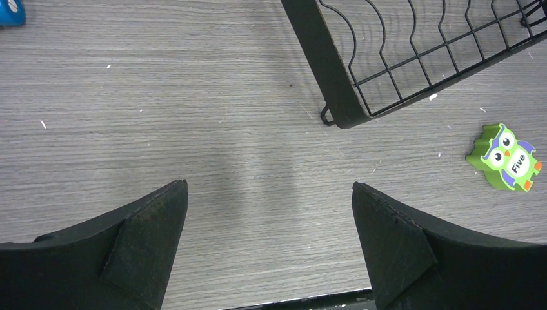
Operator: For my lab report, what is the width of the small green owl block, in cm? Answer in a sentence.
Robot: That'd be about 6.9 cm.
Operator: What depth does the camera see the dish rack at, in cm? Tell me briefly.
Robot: 28.7 cm or so.
